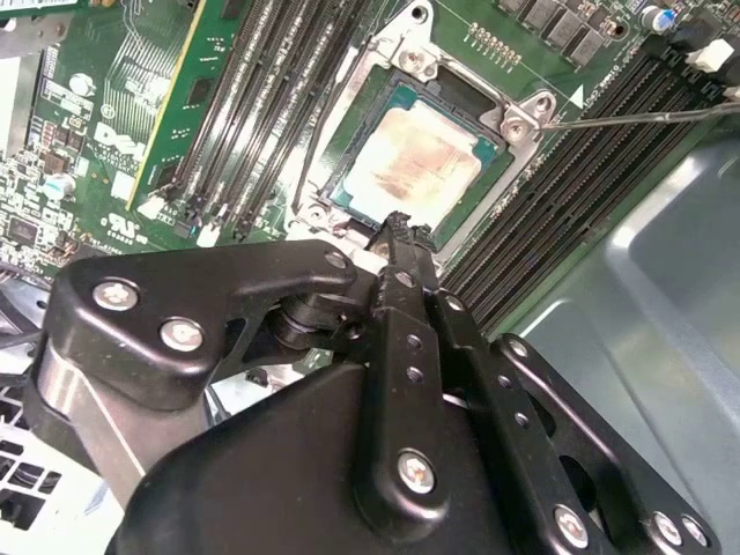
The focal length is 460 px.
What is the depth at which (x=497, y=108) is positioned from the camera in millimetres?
168

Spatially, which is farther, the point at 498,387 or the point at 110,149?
the point at 110,149

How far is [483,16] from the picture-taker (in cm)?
15.3

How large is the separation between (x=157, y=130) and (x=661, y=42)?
0.552 ft

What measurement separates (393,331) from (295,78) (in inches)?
4.45

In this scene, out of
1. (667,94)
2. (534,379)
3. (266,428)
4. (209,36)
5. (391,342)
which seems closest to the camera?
(266,428)

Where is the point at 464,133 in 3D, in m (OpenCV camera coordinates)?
(0.036, -0.053, 0.170)

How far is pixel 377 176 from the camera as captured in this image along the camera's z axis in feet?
0.582

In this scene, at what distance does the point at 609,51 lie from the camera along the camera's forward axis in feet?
0.523

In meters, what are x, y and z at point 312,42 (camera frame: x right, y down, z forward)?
(-0.019, -0.080, 0.157)

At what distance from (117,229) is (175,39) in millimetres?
87

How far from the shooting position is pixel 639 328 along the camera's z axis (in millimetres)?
168

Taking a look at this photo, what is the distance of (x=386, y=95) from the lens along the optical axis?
165 millimetres

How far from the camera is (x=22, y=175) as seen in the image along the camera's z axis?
0.187m

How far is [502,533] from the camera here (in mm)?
68

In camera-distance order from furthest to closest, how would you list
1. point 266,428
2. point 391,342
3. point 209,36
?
1. point 209,36
2. point 391,342
3. point 266,428

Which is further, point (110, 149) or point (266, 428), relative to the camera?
point (110, 149)

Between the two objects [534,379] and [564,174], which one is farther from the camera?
[564,174]

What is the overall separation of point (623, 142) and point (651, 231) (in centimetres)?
3.9

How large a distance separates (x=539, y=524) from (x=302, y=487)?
0.034 metres

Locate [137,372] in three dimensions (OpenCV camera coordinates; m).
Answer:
(-0.032, 0.014, 0.064)

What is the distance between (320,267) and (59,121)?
5.46 inches

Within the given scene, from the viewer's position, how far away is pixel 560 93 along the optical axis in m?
0.167
